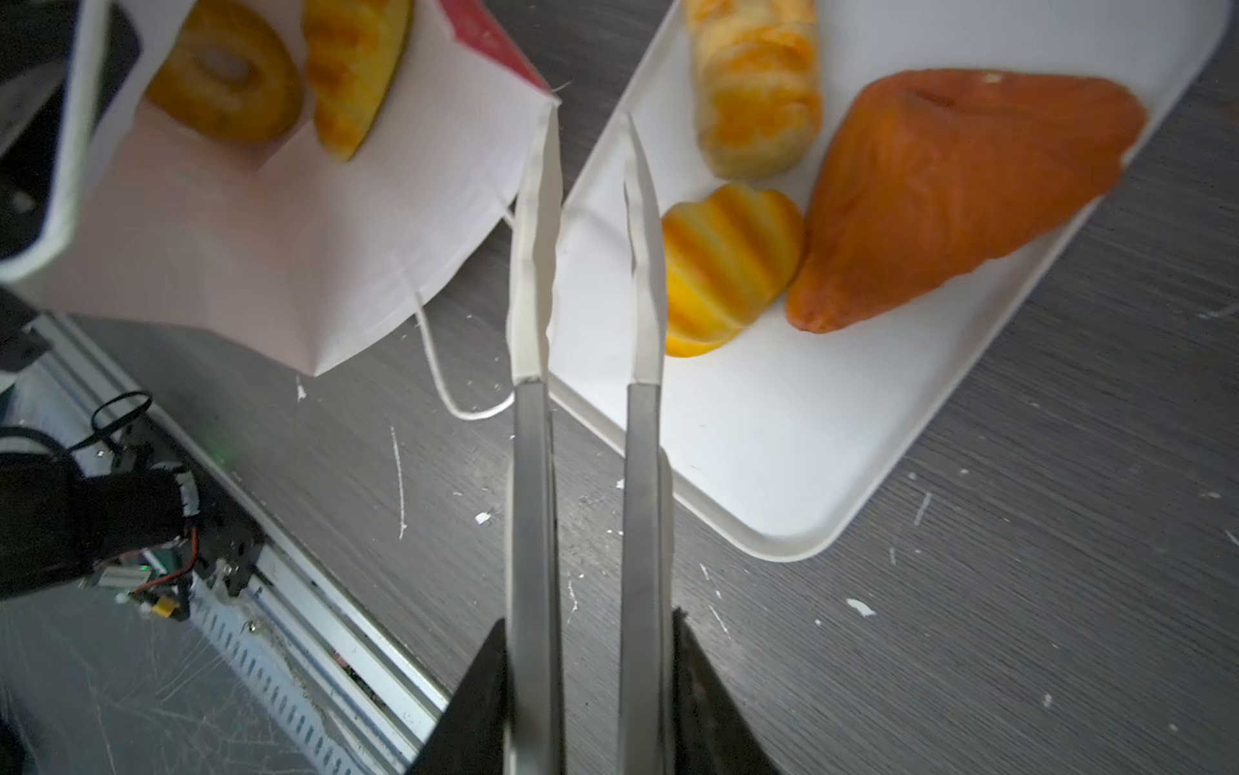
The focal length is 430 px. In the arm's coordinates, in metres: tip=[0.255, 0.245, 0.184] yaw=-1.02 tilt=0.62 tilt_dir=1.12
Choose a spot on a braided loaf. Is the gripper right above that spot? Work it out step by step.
Braided loaf: pixel (754, 86)
Going straight down, the gripper lands at: (587, 639)
Error right in the image ≈ 0.038 m
Error up in the image ≈ 0.183 m
Image right, in the arm's axes = (cos(yaw), sin(yaw)) = (cos(-1.02), sin(-1.02)) = (0.523, -0.852)
Image up, in the arm's axes = (-sin(yaw), cos(yaw)) = (0.852, 0.523)
Move = error right · image right + error up · image up = 0.038 · (0.523, -0.852) + 0.183 · (0.852, 0.523) = (0.176, 0.063) m
Goal = tip + move = (0.255, 0.245) + (0.176, 0.063) = (0.431, 0.308) m
Distance to move = √(0.176² + 0.063²) = 0.187 m
Lined up (within 0.02 m)? 0.187 ≥ 0.02, so no
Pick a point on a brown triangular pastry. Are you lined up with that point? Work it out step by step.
Brown triangular pastry: pixel (952, 194)
Going straight down, the gripper lands at: (587, 639)
Error right in the image ≈ 0.112 m
Error up in the image ≈ 0.126 m
Image right, in the arm's axes = (cos(yaw), sin(yaw)) = (cos(-1.02), sin(-1.02)) = (0.523, -0.852)
Image up, in the arm's axes = (-sin(yaw), cos(yaw)) = (0.852, 0.523)
Move = error right · image right + error up · image up = 0.112 · (0.523, -0.852) + 0.126 · (0.852, 0.523) = (0.166, -0.030) m
Goal = tip + move = (0.255, 0.245) + (0.166, -0.030) = (0.421, 0.215) m
Distance to move = √(0.166² + (-0.030)²) = 0.169 m
Lined up (within 0.02 m)? 0.169 ≥ 0.02, so no
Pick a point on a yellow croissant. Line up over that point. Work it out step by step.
Yellow croissant: pixel (348, 67)
Going straight down, the gripper lands at: (587, 639)
Error right in the image ≈ -0.195 m
Error up in the image ≈ 0.246 m
Image right, in the arm's axes = (cos(yaw), sin(yaw)) = (cos(-1.02), sin(-1.02)) = (0.523, -0.852)
Image up, in the arm's axes = (-sin(yaw), cos(yaw)) = (0.852, 0.523)
Move = error right · image right + error up · image up = -0.195 · (0.523, -0.852) + 0.246 · (0.852, 0.523) = (0.108, 0.295) m
Goal = tip + move = (0.255, 0.245) + (0.108, 0.295) = (0.363, 0.540) m
Distance to move = √(0.108² + 0.295²) = 0.314 m
Lined up already (within 0.02 m)? 0.314 ≥ 0.02, so no
